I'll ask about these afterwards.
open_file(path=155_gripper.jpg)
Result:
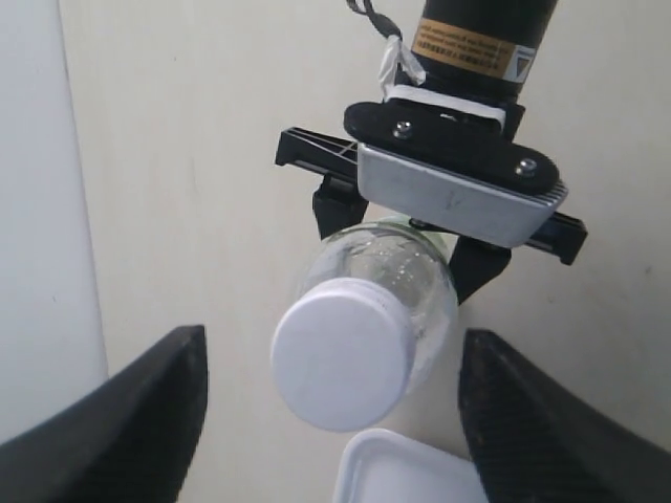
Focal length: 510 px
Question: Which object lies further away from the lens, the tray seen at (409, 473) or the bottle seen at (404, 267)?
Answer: The tray is more distant.

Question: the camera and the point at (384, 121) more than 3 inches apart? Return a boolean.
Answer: True

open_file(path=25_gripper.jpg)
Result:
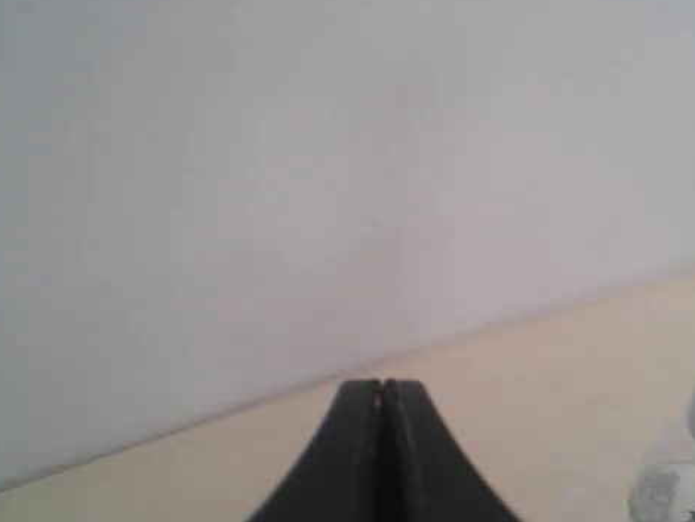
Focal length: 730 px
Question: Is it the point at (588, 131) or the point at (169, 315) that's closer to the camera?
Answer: The point at (169, 315).

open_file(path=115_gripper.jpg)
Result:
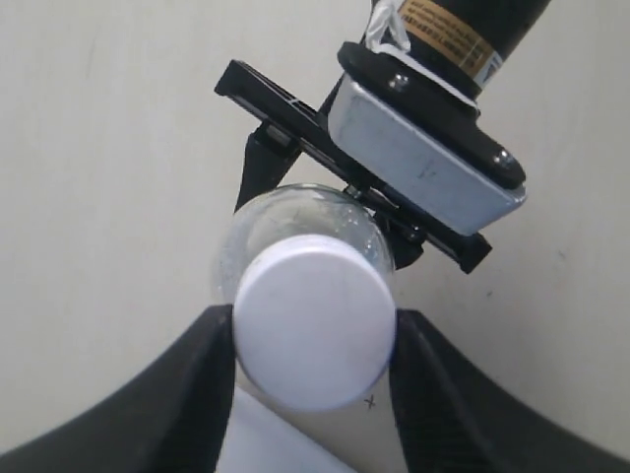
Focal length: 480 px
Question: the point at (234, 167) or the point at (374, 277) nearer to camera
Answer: It looks like the point at (374, 277) is nearer.

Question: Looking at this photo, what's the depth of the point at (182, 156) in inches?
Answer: I'd estimate 14.8 inches.

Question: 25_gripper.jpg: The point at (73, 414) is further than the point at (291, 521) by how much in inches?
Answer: Roughly 19.9 inches.

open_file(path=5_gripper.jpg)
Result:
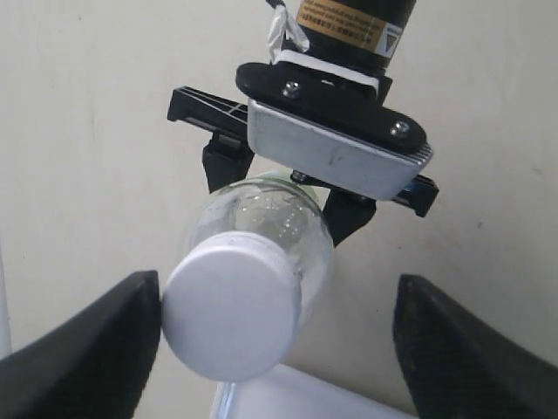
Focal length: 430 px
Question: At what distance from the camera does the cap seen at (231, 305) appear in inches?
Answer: 4.6 inches from the camera.

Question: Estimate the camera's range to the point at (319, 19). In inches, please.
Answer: Its depth is about 8.3 inches.

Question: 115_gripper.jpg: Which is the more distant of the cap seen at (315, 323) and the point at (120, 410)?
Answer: The cap seen at (315, 323), I'd say.

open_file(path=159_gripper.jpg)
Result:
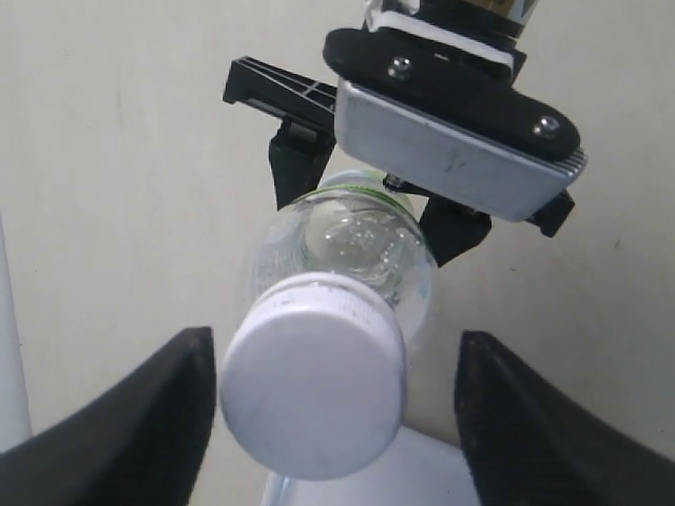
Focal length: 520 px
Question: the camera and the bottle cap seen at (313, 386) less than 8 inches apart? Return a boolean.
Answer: True

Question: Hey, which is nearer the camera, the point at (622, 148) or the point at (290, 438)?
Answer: The point at (290, 438) is nearer.

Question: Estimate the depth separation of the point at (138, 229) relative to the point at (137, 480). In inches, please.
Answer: 12.7 inches farther.

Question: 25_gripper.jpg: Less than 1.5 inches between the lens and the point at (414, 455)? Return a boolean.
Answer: False

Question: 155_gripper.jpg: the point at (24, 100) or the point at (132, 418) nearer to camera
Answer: Should be the point at (132, 418).

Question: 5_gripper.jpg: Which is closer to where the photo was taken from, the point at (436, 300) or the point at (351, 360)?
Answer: The point at (436, 300) is in front.

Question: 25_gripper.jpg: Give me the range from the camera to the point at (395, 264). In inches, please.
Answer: About 25.9 inches.

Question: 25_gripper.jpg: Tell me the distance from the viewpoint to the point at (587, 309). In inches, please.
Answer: That's 31.7 inches.

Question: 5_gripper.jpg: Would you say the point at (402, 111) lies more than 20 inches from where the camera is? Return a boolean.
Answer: False

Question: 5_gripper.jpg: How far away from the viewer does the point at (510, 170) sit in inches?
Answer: 11.9 inches from the camera.

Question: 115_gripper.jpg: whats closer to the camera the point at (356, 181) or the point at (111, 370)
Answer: The nearer one is the point at (356, 181).

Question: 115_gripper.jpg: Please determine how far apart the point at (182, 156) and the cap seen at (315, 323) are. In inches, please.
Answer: 11.6 inches

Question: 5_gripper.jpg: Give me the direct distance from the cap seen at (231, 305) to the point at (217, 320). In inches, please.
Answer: It comes to 0.2 inches.

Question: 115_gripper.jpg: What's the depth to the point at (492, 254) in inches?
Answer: It's 12.8 inches away.

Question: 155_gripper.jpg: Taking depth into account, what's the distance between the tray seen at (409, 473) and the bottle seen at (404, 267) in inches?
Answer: roughly 9.2 inches

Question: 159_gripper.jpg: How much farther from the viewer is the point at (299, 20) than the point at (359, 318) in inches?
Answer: 9.9 inches more distance.

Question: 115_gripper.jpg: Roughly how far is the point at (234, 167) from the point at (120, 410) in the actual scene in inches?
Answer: My estimate is 11.9 inches.

